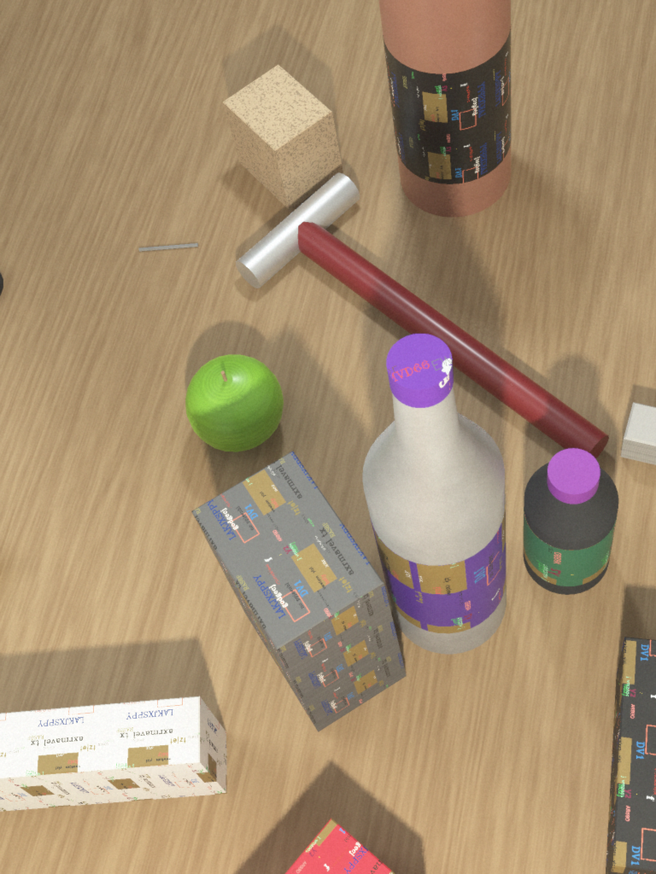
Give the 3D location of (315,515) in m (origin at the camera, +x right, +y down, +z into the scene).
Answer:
(-0.007, 0.043, 0.701)

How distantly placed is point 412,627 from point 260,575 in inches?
5.93

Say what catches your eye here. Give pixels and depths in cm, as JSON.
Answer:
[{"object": "bottle", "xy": [569, 522], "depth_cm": 75.0}]

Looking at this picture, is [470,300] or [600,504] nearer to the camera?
[600,504]

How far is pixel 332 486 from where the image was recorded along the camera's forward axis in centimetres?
89.1

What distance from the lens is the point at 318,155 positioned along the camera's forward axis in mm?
987

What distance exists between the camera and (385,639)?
0.746 m

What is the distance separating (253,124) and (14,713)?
472 mm

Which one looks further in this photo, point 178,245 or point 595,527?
point 178,245

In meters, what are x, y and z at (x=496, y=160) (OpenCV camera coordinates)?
(0.126, -0.207, 0.950)

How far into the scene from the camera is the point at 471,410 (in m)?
0.906

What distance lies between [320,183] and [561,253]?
20.0cm

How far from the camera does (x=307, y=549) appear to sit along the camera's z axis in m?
0.692

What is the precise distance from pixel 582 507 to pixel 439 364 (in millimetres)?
208

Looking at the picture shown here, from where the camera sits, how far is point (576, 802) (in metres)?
0.769

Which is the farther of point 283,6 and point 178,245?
point 283,6

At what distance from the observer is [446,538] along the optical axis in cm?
66.1

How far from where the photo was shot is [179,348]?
0.964 m
